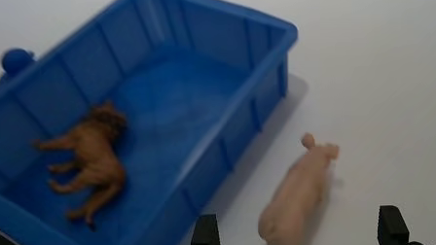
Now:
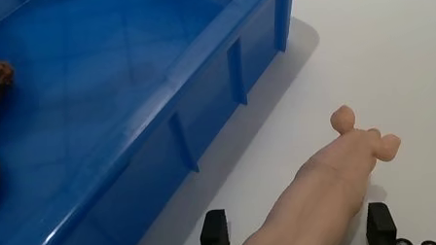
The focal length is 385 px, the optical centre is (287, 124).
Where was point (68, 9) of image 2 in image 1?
[152, 77]
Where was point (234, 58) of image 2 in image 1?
[252, 105]
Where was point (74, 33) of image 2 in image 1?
[157, 92]
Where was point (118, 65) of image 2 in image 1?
[185, 111]
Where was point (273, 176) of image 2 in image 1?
[278, 172]
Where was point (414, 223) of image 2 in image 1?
[361, 196]
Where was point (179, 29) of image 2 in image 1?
[220, 86]
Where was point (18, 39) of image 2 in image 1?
[125, 98]
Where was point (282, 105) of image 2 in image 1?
[284, 130]
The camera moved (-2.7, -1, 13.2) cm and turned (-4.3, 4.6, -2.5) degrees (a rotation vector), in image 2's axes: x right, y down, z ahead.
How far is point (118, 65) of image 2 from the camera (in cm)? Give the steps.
Match in image 1: (185, 111)
Lens distortion: small
Without the rotation = (185, 111) rotated by (4.3, -4.6, 2.5) degrees = (152, 76)
Disparity in x = 152 - 118 = 34 px
Pixels from centre = 152 - 287 = -135 px
Depth = (focal length * move right - pixels from centre * move ahead) / disparity = (385 * (-2.7) - (-135) * 13.2) / 34 = (-1039.5 - (-1782)) / 34 = 742.5 / 34 = 21.8 cm
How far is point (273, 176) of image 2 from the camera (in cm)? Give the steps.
Match in image 1: (278, 172)
Lens distortion: small
Without the rotation = (278, 172) rotated by (4.3, -4.6, 2.5) degrees = (246, 142)
Disparity in y = 142 - 176 = -34 px
Pixels from centre = 142 - 124 = 18 px
Depth = (focal length * move down - pixels from centre * move ahead) / disparity = (385 * (-1) - 18 * 13.2) / (-34) = (-385 - 237.6) / (-34) = -622.6 / (-34) = 18.3 cm
